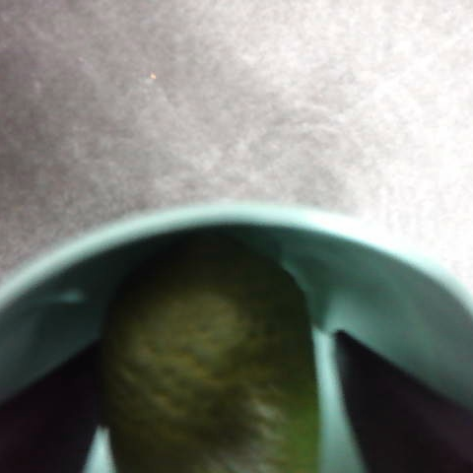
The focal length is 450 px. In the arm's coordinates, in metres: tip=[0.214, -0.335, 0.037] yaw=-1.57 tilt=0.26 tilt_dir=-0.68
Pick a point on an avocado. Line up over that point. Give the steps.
Avocado: at (209, 366)
Spot straight below the gripper: (229, 344)
Offset right in the picture ≈ -0.010 m
Offset up in the picture ≈ 0.011 m (measured in the arm's xy plane; from this camera angle, the point appears below the landing spot)
Picture right, in the arm's axes = (cos(yaw), sin(yaw)) = (cos(-1.57), sin(-1.57)) = (0.001, -1.000)
Picture up, in the arm's axes = (-sin(yaw), cos(yaw)) = (1.000, 0.001)
Move = offset right × picture right + offset up × picture up = -0.010 × (0.001, -1.000) + 0.011 × (1.000, 0.001) = (0.011, 0.010) m
Goal = tip + move = (0.214, -0.335) + (0.011, 0.010) = (0.225, -0.325) m
Length of the move = √(0.011² + 0.010²) = 0.015 m
Lined up to begin with (within 0.02 m)? 0.015 < 0.02, so yes
